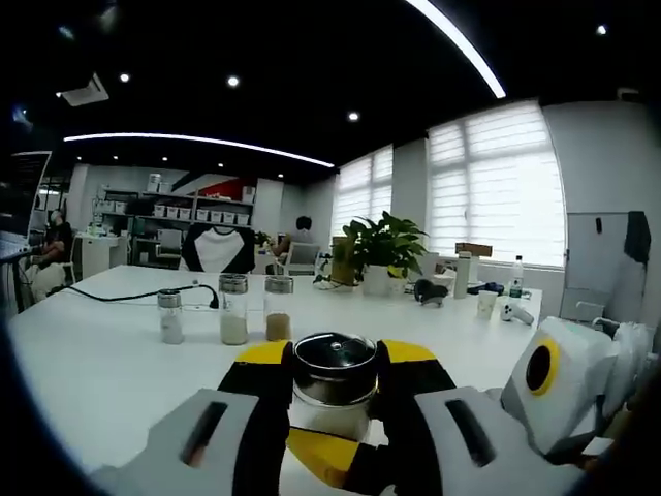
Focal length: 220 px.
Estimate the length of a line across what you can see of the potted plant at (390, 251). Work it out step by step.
True size: about 30.4 cm
Edge pixels: (351, 263), (419, 243)
Apparent size = sqrt((419 - 351)^2 + (263 - 243)^2) = 71 px
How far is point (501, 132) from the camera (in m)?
1.60
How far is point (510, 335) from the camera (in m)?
0.39
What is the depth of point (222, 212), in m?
4.44
